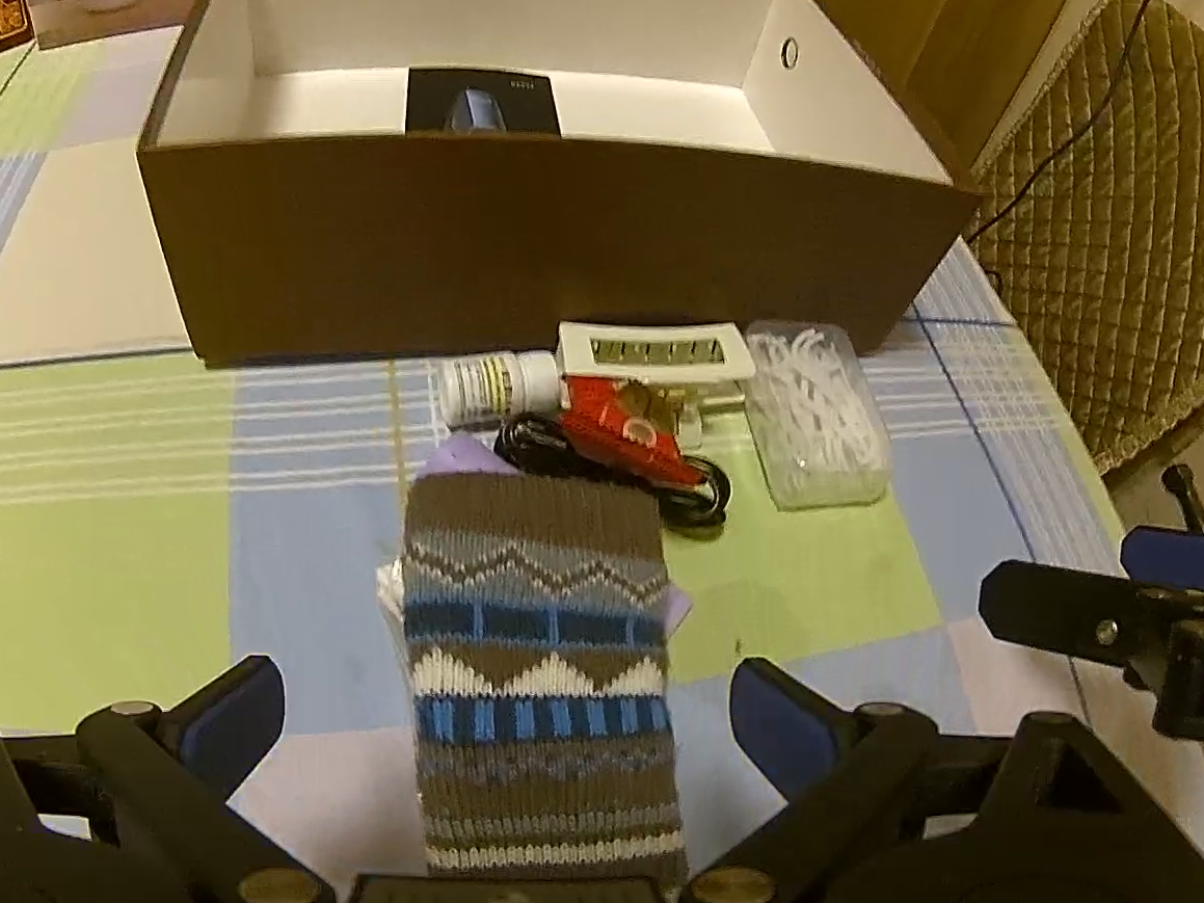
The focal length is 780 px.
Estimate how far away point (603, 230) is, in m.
0.284
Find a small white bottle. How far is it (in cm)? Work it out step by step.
Location: (484, 389)
Edge pixels: (440, 397), (560, 378)
Size in the image = sqrt((560 - 440)^2 + (397 - 378)^2) = 121 px
Real size ≈ 5.0 cm
Depth = focal length * real size / size in the image = 780 * 5.0 / 121 = 32.2 cm
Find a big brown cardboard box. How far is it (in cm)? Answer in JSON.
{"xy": [732, 168], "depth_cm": 26.1}
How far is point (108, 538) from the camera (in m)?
0.281
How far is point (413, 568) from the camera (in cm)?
23.7
